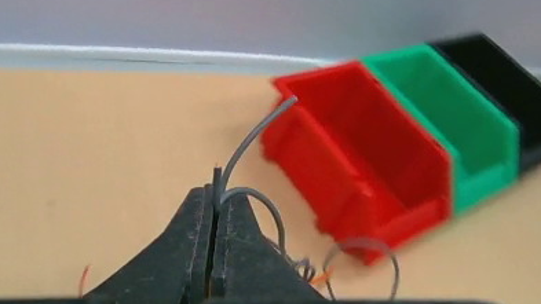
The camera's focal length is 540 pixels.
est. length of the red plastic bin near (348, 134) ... 182 mm
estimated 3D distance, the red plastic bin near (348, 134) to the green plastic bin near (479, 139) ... 148 mm
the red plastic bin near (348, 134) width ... 130 mm
